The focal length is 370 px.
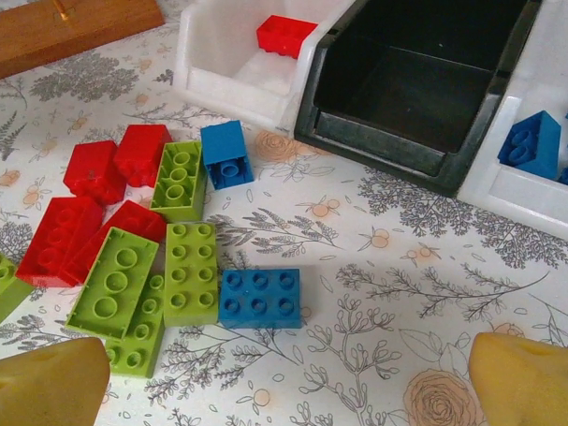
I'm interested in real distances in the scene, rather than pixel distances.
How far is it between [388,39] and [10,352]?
1.290 ft

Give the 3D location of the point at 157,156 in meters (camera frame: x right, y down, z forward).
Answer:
(-0.096, -0.043, 0.279)

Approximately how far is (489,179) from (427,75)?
15.6 cm

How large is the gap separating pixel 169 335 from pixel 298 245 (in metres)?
0.102

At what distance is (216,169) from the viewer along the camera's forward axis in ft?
0.924

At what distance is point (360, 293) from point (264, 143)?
0.151m

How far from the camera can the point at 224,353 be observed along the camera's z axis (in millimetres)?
219

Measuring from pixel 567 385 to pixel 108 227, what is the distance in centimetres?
25.5

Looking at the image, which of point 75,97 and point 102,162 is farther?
point 75,97

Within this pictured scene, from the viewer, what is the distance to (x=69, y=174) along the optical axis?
271 millimetres

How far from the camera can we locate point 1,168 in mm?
326

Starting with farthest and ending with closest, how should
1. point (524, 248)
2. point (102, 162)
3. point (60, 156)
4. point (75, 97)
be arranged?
point (75, 97), point (60, 156), point (102, 162), point (524, 248)

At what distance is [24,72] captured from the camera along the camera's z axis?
40.9 centimetres

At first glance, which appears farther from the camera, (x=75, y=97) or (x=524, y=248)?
(x=75, y=97)

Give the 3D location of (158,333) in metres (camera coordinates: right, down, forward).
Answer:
(-0.077, 0.074, 0.223)

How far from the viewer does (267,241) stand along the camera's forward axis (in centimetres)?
25.9

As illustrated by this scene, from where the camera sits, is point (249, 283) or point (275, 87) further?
point (275, 87)

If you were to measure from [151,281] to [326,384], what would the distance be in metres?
0.124

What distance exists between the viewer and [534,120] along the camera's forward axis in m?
0.250

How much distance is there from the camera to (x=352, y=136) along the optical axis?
254mm

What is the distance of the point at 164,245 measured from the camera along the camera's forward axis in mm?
264

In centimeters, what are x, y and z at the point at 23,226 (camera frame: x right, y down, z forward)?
(-20.7, 1.1, 28.8)

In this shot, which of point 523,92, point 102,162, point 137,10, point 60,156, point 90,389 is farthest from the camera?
point 137,10
